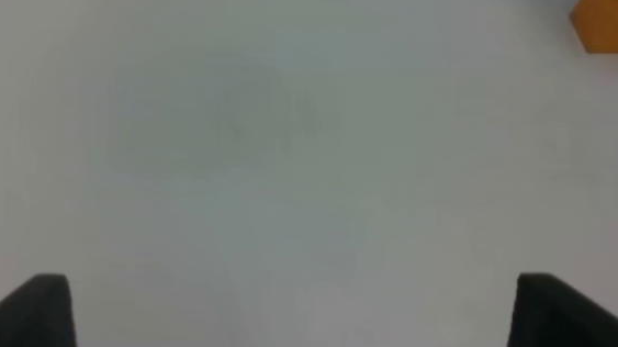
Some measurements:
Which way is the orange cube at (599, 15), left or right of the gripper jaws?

Right

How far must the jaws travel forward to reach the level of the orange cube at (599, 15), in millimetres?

Approximately 371 mm

